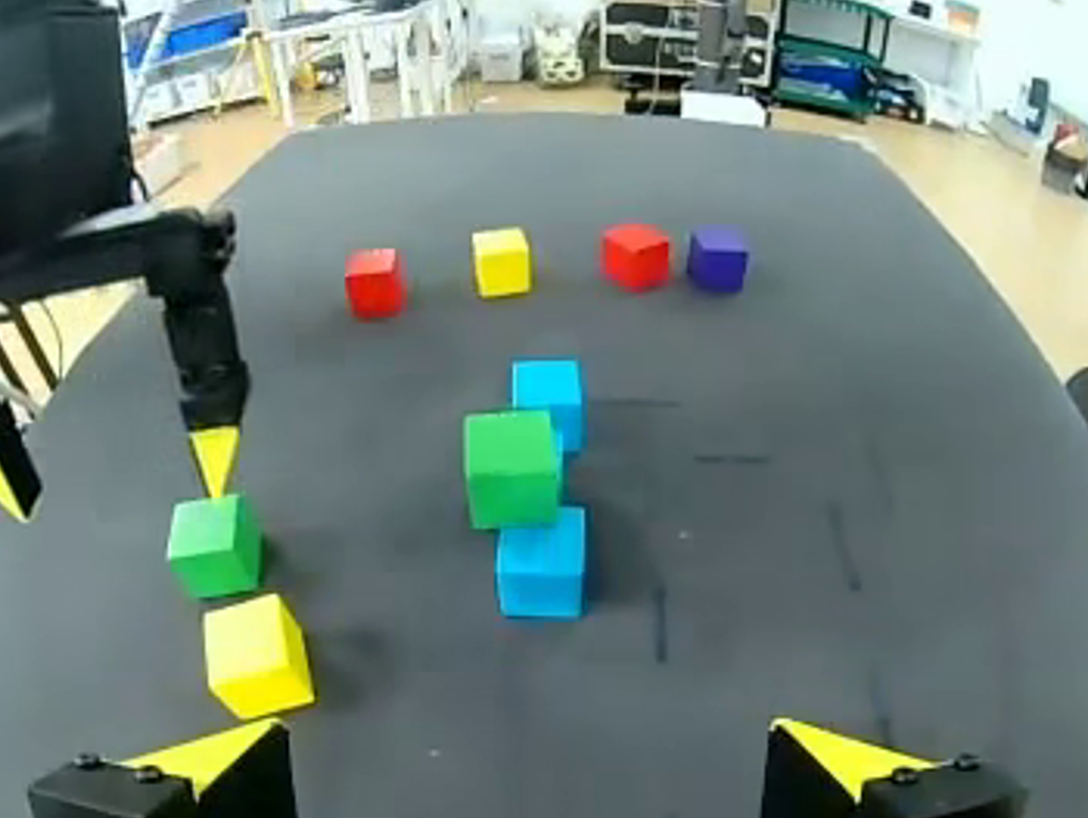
At a 2 inches opening, is the blue cubes at [542, 561] narrow enough for the gripper fingers?
=> yes
Ignoring horizontal offset, is the red cube at [371, 275] down or up from the blue cubes at [542, 561] in the frame?
=> up
In the photo, does the blue cubes at [542, 561] lie right or left of the green cube at [212, 542]?
=> right
